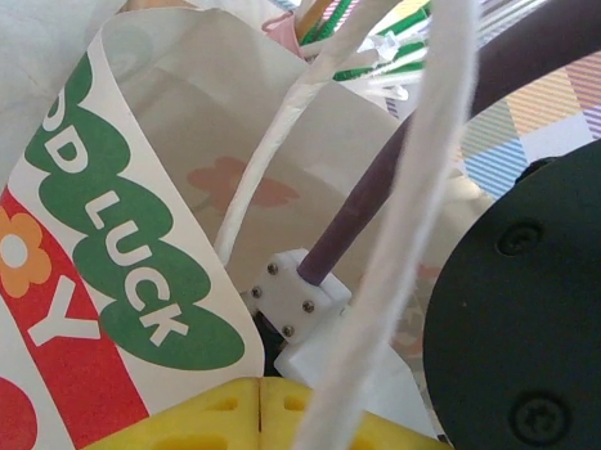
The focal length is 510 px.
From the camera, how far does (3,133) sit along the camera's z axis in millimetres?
326

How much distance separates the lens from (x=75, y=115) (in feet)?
0.374

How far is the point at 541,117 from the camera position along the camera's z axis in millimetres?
779

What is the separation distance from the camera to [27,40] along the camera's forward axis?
36.3 cm

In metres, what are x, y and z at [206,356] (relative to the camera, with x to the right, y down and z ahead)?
(-0.018, 0.025, 0.096)

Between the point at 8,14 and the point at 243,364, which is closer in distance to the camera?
the point at 243,364

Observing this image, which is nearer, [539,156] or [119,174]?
[119,174]

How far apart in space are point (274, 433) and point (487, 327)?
0.104ft

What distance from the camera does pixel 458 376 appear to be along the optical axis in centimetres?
6.6

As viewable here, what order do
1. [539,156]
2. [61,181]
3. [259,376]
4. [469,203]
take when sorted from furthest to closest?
1. [539,156]
2. [469,203]
3. [61,181]
4. [259,376]

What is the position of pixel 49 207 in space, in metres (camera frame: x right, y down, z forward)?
(-0.059, -0.004, 0.114)

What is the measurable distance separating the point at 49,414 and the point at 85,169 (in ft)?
0.185

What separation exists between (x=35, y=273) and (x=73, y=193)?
0.073 ft

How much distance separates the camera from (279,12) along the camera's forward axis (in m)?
0.687

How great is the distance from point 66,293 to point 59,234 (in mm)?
14

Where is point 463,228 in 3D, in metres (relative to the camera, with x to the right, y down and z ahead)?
(0.061, 0.001, 0.194)

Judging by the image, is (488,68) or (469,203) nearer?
(488,68)

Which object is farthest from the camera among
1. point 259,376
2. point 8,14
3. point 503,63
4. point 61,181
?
point 8,14

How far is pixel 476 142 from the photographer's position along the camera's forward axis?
0.833 metres

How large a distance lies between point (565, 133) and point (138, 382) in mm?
790

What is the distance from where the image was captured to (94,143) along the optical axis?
110 mm

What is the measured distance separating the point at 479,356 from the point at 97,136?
3.50 inches

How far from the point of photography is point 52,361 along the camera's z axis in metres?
0.111
